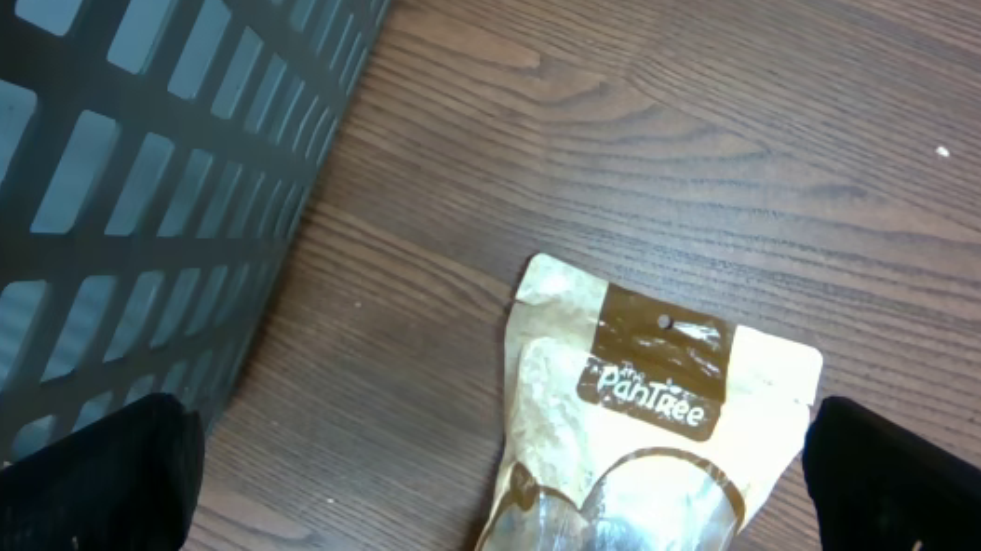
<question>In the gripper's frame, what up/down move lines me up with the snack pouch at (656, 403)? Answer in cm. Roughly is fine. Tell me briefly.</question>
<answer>You'd move 14 cm down.</answer>
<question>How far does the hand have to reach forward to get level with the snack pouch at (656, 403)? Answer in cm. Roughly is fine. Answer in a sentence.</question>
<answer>The fingertips would draw level with the snack pouch at (656, 403) after a forward move of 16 cm.</answer>
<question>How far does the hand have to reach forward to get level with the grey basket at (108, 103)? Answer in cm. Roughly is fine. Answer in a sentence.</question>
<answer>The fingertips would draw level with the grey basket at (108, 103) after a forward move of 5 cm.</answer>
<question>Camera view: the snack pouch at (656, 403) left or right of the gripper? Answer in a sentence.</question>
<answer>In this image, the snack pouch at (656, 403) sits on the gripper's right.</answer>
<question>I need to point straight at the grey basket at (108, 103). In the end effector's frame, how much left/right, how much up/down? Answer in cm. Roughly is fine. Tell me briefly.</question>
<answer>Move 8 cm left and 4 cm up.</answer>
